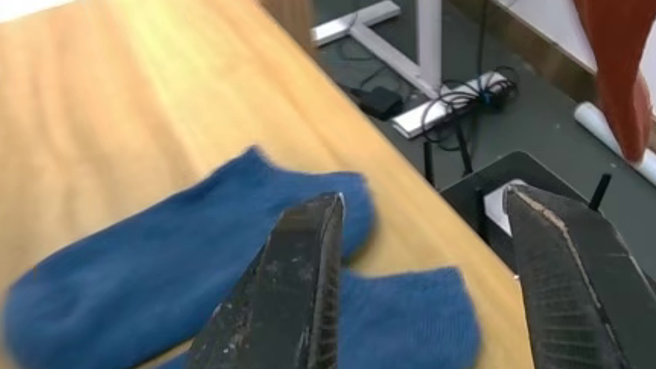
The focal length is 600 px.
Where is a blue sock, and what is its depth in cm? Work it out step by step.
Position in the image: (136, 287)
Edges: (10, 354), (352, 173)
Span in the image = √((352 − 10)² + (354 − 173)²) = 387 px
Actual span ≈ 18.3 cm
Distance = focal length × actual span / span in the image = 600 × 18.3 / 387 = 28.4 cm
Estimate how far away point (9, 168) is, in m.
0.383
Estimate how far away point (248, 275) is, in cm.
7.7
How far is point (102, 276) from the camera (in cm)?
29.2
